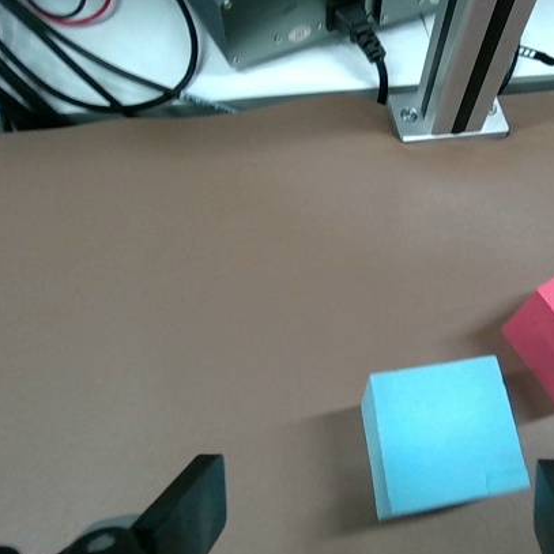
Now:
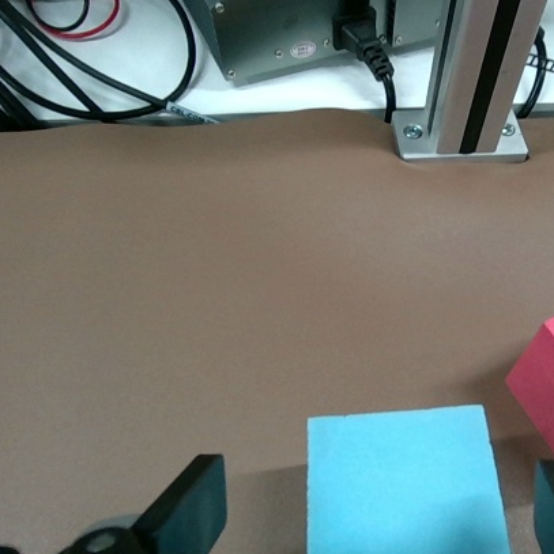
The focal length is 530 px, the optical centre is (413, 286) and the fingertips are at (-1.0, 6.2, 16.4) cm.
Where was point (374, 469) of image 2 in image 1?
[422, 409]
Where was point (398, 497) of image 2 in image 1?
[442, 427]
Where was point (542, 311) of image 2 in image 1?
[528, 270]
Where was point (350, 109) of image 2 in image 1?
[346, 90]
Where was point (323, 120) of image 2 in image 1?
[327, 106]
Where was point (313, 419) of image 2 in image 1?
[374, 375]
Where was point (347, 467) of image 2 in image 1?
[404, 407]
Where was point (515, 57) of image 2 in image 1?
[506, 50]
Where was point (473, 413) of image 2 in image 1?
[489, 362]
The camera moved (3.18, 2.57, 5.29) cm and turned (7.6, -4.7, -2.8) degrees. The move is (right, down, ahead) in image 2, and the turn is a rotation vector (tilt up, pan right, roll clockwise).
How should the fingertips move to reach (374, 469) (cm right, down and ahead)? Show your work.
In image 1: (422, 409)
Lens distortion: small
Corrected for the turn = (422, 409) rotated by (-7.6, 4.7, 2.8) degrees = (459, 488)
Shift in x = 459 − 374 = 85 px
Pixels from centre = 459 − 413 = 46 px
Depth = (focal length × move right − pixels from centre × move ahead) / shift = (530 × 3.18 − 46 × 5.29) / 85 = (1685.4 − 243.34) / 85 = 1442.06 / 85 = 17.0 cm
Right of the camera = (x − centre x) × depth / focal length = (374 − 413) × 17.0 / 530 = -1.3 cm
Down from the camera = (y − centre y) × depth / focal length = (469 − 286) × 17.0 / 530 = 5.9 cm
Offset = (right, down, depth) − fingertips = (-1.3, 5.9, 17.0) − (-1.0, 6.2, 16.4) = (-0.3, -0.3, 0.6) cm
If I closed now, would that point be between the fingertips? maybe
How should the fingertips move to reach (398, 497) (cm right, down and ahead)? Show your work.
In image 1: (442, 427)
Lens distortion: small
Corrected for the turn = (442, 427) rotated by (-7.6, 4.7, 2.8) degrees = (479, 509)
Shift in x = 479 − 398 = 81 px
Pixels from centre = 479 − 413 = 66 px
Depth = (focal length × move right − pixels from centre × move ahead) / shift = (530 × 3.18 − 66 × 5.29) / 81 = (1685.4 − 349.14) / 81 = 1336.26 / 81 = 16.5 cm
Right of the camera = (x − centre x) × depth / focal length = (398 − 413) × 16.5 / 530 = -0.5 cm
Down from the camera = (y − centre y) × depth / focal length = (497 − 286) × 16.5 / 530 = 6.6 cm
Offset = (right, down, depth) − fingertips = (-0.5, 6.6, 16.5) − (-1.0, 6.2, 16.4) = (0.5, 0.4, 0.1) cm
If I closed now, would that point be between the fingertips? yes
